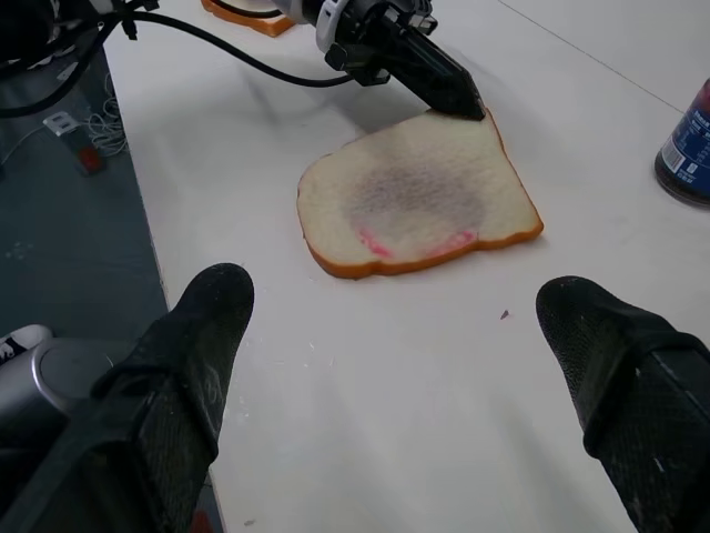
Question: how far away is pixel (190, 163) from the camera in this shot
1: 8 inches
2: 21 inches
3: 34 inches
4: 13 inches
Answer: 4

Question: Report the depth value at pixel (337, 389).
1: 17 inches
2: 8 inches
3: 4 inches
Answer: 2

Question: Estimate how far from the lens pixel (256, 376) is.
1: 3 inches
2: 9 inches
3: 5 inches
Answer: 2

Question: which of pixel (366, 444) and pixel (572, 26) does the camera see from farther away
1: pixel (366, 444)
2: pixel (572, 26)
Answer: 2

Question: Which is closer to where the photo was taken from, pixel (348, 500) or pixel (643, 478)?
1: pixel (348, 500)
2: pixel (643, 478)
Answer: 2

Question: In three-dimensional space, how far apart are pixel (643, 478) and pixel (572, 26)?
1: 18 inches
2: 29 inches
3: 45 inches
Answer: 1

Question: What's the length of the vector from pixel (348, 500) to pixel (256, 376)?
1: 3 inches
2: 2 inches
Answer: 1

